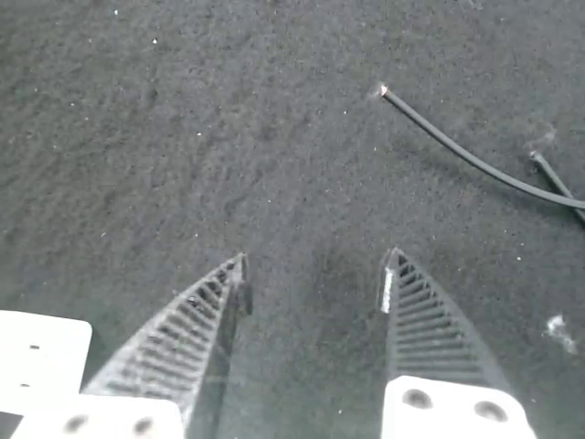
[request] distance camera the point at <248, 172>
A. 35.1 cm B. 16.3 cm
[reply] B. 16.3 cm
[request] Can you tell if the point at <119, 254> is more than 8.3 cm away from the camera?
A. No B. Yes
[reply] B. Yes
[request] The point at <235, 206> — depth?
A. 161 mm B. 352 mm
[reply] A. 161 mm
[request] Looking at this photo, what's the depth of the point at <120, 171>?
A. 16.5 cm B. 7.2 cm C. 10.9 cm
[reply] A. 16.5 cm
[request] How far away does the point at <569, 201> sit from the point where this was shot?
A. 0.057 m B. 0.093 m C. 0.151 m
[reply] C. 0.151 m
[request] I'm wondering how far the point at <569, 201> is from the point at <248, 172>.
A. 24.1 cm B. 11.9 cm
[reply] B. 11.9 cm
